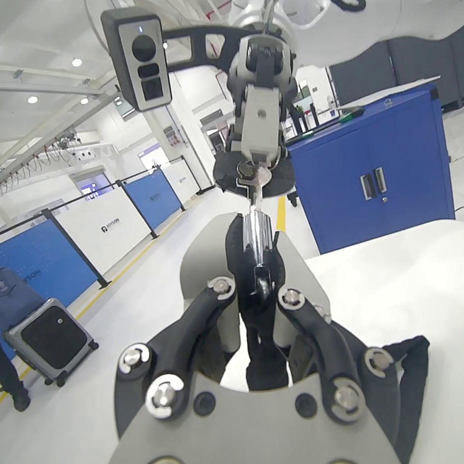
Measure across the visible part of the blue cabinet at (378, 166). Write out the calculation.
Physical size ≈ 63.7 cm
Edge pixels: (297, 189), (446, 148)
Apparent size = sqrt((446 - 297)^2 + (189 - 148)^2) = 155 px
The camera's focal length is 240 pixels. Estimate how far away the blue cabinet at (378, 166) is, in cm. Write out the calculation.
Depth = focal length * physical size / apparent size = 240 * 63.7 / 155 = 98.6 cm
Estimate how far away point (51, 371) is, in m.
1.56
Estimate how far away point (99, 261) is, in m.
3.20
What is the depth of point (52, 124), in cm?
528.4
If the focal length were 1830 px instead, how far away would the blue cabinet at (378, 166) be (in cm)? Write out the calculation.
Depth = focal length * physical size / apparent size = 1830 * 63.7 / 155 = 752.1 cm
